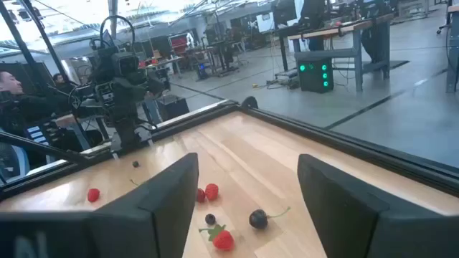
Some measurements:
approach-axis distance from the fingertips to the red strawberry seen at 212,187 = 0.24 m
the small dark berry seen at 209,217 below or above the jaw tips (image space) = Below
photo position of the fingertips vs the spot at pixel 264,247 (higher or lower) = Higher
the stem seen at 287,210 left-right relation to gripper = Right
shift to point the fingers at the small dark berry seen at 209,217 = 0.04 m left, then 0.19 m down
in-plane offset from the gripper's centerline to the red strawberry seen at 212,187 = 0.04 m left, then 0.18 m down
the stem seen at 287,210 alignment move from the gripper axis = 0.07 m right, then 0.17 m down
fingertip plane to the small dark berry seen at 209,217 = 0.18 m
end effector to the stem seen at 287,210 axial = 0.17 m
